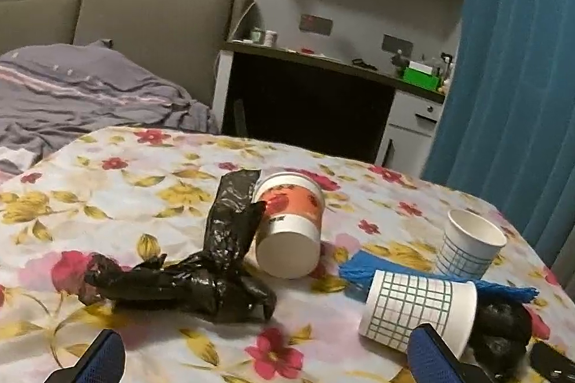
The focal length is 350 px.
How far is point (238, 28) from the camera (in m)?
1.547
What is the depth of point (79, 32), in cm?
150.0
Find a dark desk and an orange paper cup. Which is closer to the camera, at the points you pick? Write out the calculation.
Dark desk: at (312, 98), depth ~ 152.1 cm
Orange paper cup: at (288, 225), depth ~ 28.6 cm
Comparison: 28.6 < 152.1
Closer to the camera: orange paper cup
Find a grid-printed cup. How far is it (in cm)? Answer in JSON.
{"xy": [416, 309], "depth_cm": 22.5}
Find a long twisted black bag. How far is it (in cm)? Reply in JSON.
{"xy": [184, 283], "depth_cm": 23.4}
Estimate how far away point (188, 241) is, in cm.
33.1
